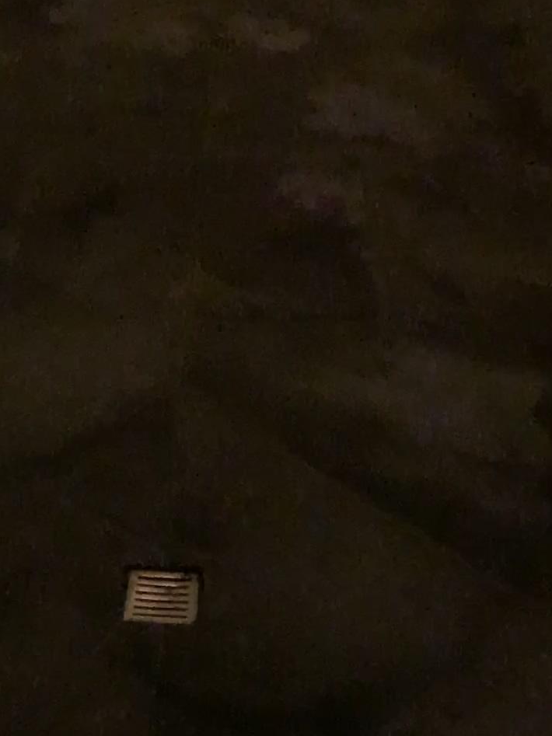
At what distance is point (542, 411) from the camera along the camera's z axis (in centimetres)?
288

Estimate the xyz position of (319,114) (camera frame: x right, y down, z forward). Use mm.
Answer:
(151, -872, 4269)

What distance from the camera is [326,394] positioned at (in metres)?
2.92

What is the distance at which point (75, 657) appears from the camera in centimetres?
222

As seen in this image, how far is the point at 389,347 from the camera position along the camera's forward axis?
10.2 ft

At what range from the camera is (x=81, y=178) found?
12.6 feet

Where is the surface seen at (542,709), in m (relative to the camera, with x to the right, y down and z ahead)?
(0.46, 0.59, 2.16)

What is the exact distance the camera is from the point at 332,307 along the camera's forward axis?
325 cm

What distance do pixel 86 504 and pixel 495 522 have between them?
844 millimetres

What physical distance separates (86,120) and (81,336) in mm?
1354

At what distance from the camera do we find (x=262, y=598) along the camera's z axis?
2.36 meters

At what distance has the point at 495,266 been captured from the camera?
11.3 ft

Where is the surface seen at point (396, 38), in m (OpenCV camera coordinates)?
(0.47, -1.29, 4.90)

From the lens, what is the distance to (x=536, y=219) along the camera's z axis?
145 inches
